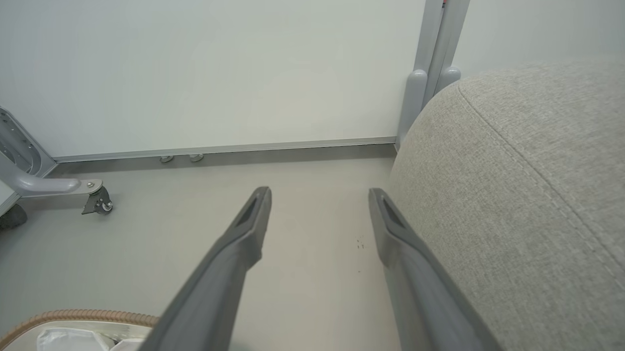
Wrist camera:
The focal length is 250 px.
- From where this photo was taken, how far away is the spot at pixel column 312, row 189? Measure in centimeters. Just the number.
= 58.9
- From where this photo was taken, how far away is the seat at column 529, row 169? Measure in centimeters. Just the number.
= 14.9
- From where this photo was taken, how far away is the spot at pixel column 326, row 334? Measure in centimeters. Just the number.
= 37.1
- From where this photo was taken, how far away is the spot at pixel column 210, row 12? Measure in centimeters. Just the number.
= 41.4
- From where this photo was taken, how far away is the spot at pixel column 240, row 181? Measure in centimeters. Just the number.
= 62.6
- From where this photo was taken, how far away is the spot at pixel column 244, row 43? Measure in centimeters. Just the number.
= 45.0
